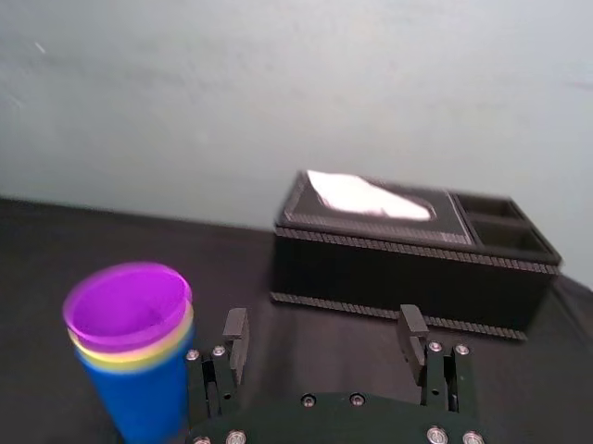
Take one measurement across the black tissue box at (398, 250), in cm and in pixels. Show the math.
Physical span ≈ 23.4 cm
Edges: (275, 231), (556, 275)
Apparent span = √((556 − 275)² + (275 − 231)²) = 284 px
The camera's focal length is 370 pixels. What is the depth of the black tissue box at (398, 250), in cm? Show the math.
Depth = focal length × physical span ÷ apparent span = 370 × 23.4 ÷ 284 = 30.5 cm
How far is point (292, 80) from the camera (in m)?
0.643
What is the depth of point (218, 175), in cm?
75.2
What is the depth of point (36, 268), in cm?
39.0
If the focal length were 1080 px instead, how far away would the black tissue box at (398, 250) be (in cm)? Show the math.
Depth = focal length × physical span ÷ apparent span = 1080 × 23.4 ÷ 284 = 89.0 cm
